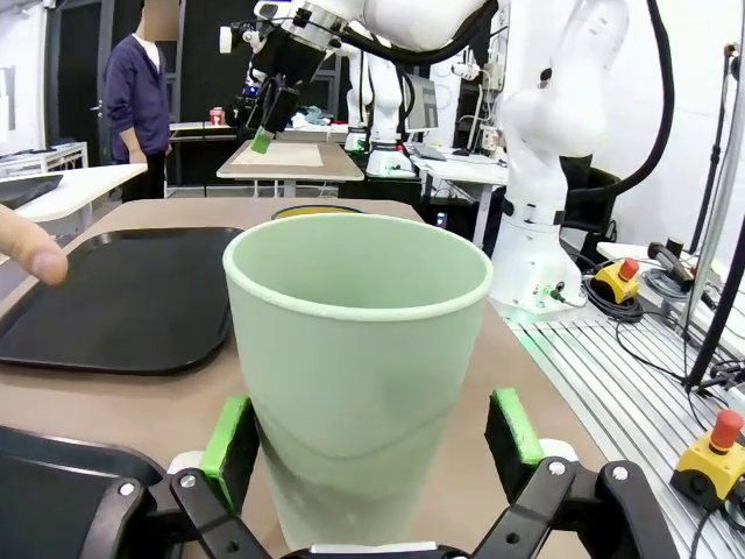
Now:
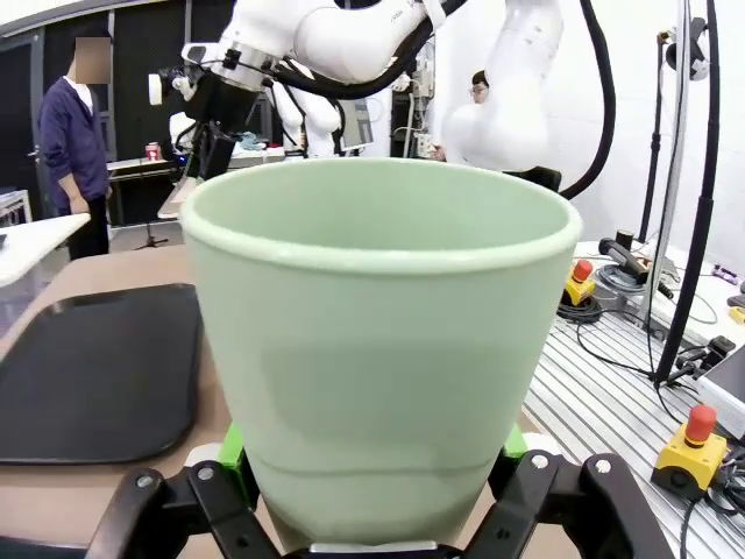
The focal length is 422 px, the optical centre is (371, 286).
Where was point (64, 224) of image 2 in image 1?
[120, 171]
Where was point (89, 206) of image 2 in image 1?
[147, 159]
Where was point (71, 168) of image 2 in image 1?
[133, 122]
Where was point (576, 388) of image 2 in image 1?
[608, 382]
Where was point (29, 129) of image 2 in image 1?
[94, 84]
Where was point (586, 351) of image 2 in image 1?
[623, 348]
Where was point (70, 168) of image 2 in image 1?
[132, 122]
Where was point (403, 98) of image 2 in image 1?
[472, 88]
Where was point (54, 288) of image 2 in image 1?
[103, 222]
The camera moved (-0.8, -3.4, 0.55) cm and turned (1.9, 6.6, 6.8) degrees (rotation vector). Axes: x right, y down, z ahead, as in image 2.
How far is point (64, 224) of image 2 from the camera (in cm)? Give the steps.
Same point in image 1: (120, 171)
Lens distortion: too large to triangulate
Estimated depth ~ 98.4 cm
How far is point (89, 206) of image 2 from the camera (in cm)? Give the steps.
Same point in image 1: (147, 159)
Lens distortion: too large to triangulate
Estimated depth ~ 172.7 cm
